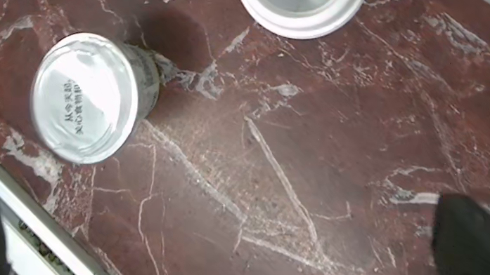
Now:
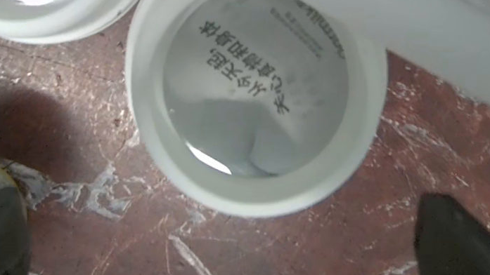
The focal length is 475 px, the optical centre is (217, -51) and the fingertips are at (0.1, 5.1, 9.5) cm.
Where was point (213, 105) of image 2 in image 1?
out of view
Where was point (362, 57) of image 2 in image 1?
out of view
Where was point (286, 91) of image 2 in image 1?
out of view
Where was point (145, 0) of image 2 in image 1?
out of view
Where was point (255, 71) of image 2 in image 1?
out of view
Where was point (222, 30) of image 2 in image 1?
out of view
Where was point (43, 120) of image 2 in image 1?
[177, 27]
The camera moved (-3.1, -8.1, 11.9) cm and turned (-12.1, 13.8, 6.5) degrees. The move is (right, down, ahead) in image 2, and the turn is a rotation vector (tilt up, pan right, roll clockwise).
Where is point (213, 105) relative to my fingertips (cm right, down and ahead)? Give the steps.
Same point in image 1: out of view, so can't triangulate
Depth by eye ≈ 13.1 cm
Right of the camera ≈ -0.1 cm
Down from the camera ≈ 4.0 cm
From the fingertips = (right, down, depth) − fingertips = (-0.1, 4.0, 13.1) − (0.1, 5.1, 9.5) = (-0.2, -1.1, 3.6) cm
Is that point where the fingertips would close? no
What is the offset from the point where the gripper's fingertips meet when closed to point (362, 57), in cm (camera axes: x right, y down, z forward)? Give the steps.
Same point in image 1: out of view, so can't triangulate
Depth by eye ≈ 12.3 cm
Right of the camera ≈ 3.8 cm
Down from the camera ≈ 2.6 cm
From the fingertips = (right, down, depth) − fingertips = (3.8, 2.6, 12.3) − (0.1, 5.1, 9.5) = (3.7, -2.5, 2.8) cm
Is that point where the fingertips would close? no
